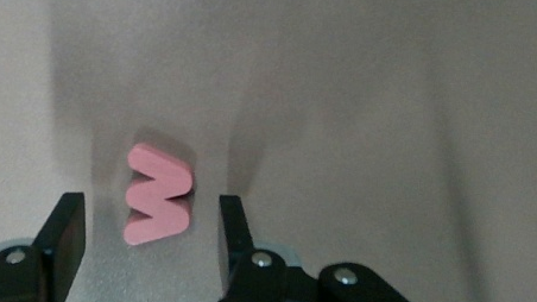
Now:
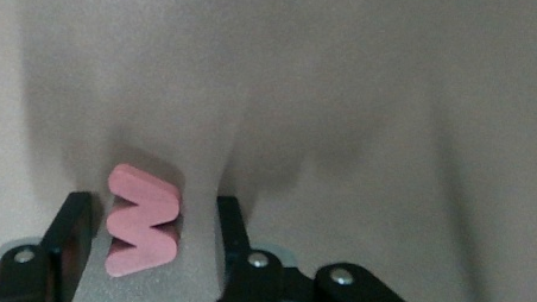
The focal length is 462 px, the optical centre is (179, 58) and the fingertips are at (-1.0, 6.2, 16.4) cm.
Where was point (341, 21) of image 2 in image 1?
[340, 15]
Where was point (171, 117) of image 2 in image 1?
[185, 100]
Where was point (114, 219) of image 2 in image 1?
[133, 192]
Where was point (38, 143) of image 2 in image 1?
[63, 123]
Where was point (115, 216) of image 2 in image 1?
[134, 190]
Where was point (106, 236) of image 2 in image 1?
[124, 208]
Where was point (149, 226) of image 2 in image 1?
[164, 198]
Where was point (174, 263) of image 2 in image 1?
[186, 233]
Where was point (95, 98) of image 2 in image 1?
[116, 83]
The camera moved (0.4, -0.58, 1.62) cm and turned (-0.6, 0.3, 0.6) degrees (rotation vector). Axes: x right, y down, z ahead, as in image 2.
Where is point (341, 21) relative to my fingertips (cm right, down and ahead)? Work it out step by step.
In image 1: (340, 15)
Lens distortion: small
Corrected for the turn = (340, 15) rotated by (0.6, -0.3, -0.6) degrees = (337, 9)
Parallax in y = 9 − 21 = -12 px
Pixels from centre = 9 − 58 = -49 px
Depth = (focal length × move down − pixels from centre × move ahead) / parallax = (462 × (-0.58) − (-49) × 1.62) / (-12) = (-267.96 − (-79.38)) / (-12) = -188.58 / (-12) = 15.7 cm
Right of the camera = (x − centre x) × depth / focal length = (341 − 179) × 15.7 / 462 = 5.5 cm
Down from the camera = (y − centre y) × depth / focal length = (21 − 58) × 15.7 / 462 = -1.3 cm
Offset = (right, down, depth) − fingertips = (5.5, -1.3, 15.7) − (-1.0, 6.2, 16.4) = (6.5, -7.5, -0.7) cm
Would the fingertips close on that exact spot? no
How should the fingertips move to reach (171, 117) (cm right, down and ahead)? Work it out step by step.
In image 1: (185, 100)
Lens distortion: small
Corrected for the turn = (185, 100) rotated by (0.6, -0.3, -0.6) degrees = (183, 95)
Parallax in y = 95 − 117 = -22 px
Pixels from centre = 95 − 58 = 37 px
Depth = (focal length × move down − pixels from centre × move ahead) / parallax = (462 × (-0.58) − 37 × 1.62) / (-22) = (-267.96 − 59.94) / (-22) = -327.9 / (-22) = 14.9 cm
Right of the camera = (x − centre x) × depth / focal length = (171 − 179) × 14.9 / 462 = -0.3 cm
Down from the camera = (y − centre y) × depth / focal length = (117 − 58) × 14.9 / 462 = 1.9 cm
Offset = (right, down, depth) − fingertips = (-0.3, 1.9, 14.9) − (-1.0, 6.2, 16.4) = (0.7, -4.3, -1.5) cm
Would the fingertips close on that exact spot? no
